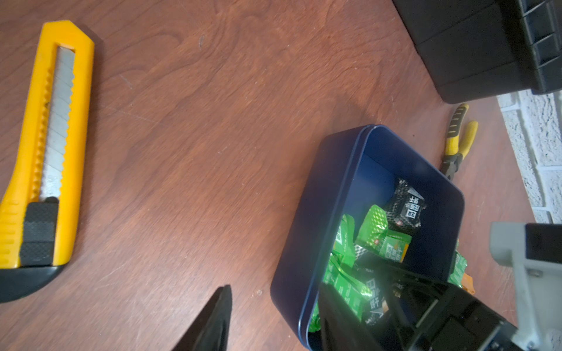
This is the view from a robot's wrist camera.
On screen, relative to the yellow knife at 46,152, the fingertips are lower.
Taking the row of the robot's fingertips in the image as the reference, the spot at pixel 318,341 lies below it.
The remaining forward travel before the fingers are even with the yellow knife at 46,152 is 49mm.
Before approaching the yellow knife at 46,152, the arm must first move 138mm left and 49mm up.
